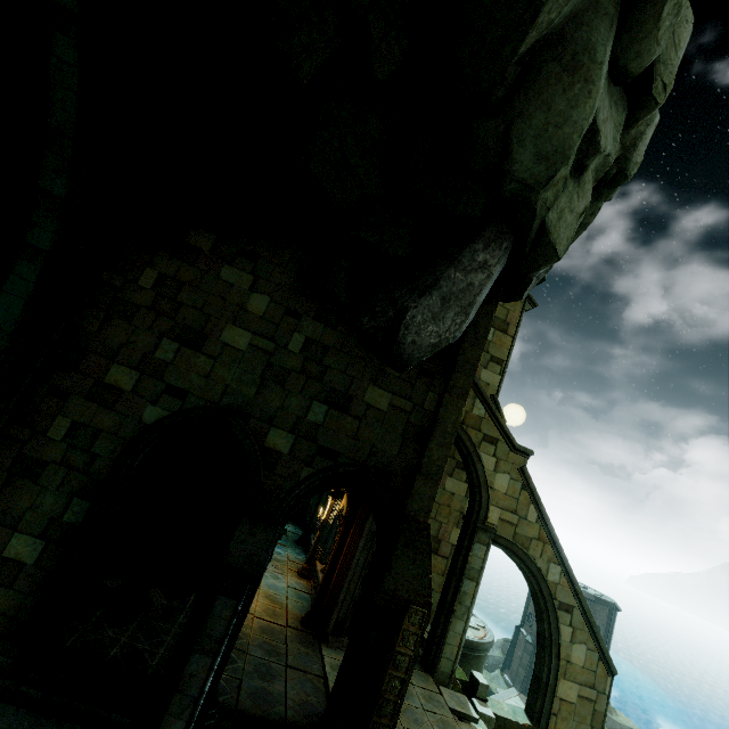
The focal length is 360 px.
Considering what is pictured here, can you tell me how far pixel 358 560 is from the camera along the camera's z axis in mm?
11039

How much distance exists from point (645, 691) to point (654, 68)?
10381 cm

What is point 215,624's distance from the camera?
20.7 feet

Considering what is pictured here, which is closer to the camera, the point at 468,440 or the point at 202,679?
the point at 202,679

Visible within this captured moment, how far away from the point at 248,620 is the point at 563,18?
15.2m

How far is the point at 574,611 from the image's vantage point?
12086 millimetres

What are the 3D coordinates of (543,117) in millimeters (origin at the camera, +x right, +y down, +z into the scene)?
(3511, -4826, 7133)

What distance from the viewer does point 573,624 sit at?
12000 mm

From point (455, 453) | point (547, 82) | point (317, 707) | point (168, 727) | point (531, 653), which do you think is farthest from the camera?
point (531, 653)

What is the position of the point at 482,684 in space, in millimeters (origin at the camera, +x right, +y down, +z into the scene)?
(3712, 10060, 11477)

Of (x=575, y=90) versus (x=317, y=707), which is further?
(x=317, y=707)

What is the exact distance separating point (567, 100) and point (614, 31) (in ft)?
7.48

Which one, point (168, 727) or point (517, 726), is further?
point (517, 726)

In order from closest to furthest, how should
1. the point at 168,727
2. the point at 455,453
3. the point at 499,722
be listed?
the point at 168,727
the point at 499,722
the point at 455,453

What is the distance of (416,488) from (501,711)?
9516 millimetres

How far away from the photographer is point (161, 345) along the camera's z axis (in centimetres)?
725

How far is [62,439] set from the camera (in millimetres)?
6648

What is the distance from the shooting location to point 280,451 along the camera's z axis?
736 cm

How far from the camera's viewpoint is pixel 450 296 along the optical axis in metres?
7.61

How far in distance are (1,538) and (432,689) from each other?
10.9 m

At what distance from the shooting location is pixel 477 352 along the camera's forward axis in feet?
27.8

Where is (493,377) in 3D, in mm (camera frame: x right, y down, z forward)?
(6246, 633, 17609)

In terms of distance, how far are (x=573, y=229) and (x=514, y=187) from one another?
2368 mm
